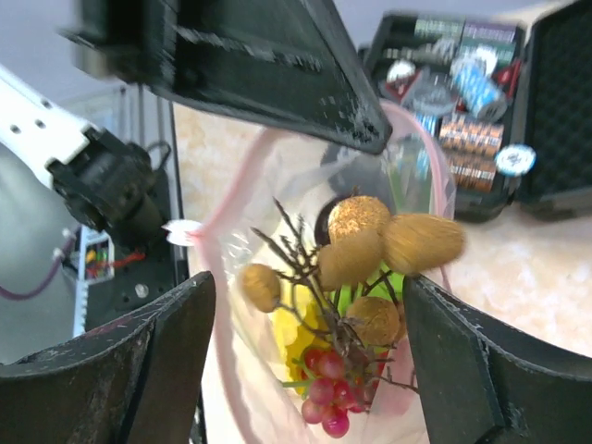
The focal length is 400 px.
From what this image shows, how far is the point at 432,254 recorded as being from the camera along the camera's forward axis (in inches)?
5.13

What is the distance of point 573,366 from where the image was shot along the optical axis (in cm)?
6.4

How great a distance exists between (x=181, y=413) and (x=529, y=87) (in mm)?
533

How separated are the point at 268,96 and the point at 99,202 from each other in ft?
0.968

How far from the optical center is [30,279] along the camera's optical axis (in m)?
0.500

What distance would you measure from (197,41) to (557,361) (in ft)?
0.448

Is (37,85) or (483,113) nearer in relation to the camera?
(483,113)

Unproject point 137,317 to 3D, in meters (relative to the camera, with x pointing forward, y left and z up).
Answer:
(0.101, 0.039, -0.024)

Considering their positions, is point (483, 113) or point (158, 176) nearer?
point (483, 113)

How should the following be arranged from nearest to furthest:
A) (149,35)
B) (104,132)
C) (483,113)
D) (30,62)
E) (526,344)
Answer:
1. (526,344)
2. (149,35)
3. (104,132)
4. (483,113)
5. (30,62)

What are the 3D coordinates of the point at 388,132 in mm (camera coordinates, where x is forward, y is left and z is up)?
(139, -32, 31)

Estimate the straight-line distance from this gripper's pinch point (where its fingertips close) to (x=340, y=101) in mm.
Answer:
65

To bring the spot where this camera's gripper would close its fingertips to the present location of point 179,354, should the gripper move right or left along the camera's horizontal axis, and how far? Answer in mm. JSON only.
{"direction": "left", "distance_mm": 37}

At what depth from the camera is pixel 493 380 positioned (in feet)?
0.240

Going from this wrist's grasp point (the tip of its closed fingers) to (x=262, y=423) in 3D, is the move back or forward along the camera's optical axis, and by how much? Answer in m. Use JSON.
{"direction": "forward", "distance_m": 0.227}

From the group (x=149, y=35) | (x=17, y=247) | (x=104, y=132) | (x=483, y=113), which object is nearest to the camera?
(x=149, y=35)

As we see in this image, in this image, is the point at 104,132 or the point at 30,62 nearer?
the point at 104,132

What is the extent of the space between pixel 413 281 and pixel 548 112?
0.436 m

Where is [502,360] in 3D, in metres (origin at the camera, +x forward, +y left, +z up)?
(0.071, -0.038, -0.025)

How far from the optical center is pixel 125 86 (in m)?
0.688

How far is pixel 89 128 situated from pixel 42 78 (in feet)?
1.128

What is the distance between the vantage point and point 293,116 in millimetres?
145

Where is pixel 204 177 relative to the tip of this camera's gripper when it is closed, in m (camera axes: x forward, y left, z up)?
(0.406, 0.129, 0.083)

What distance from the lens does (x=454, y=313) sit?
0.100 m

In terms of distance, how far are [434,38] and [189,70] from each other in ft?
1.699

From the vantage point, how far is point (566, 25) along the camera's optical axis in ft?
1.688

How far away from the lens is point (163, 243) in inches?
19.42
